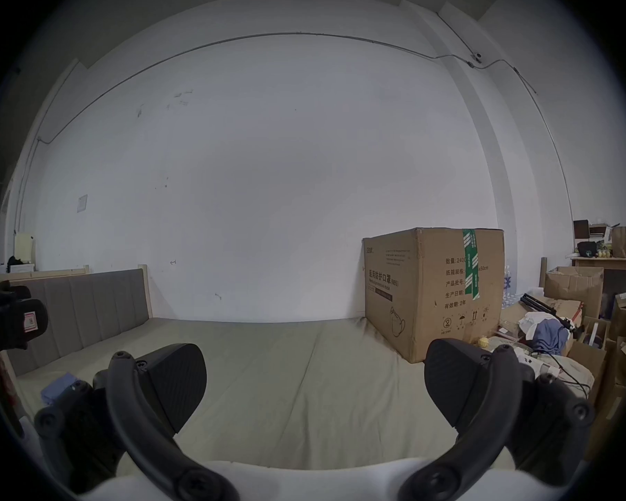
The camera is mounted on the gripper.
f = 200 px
### Which of the point at (367, 271) or the point at (373, 366) is the shorter distance from the camera?
the point at (373, 366)

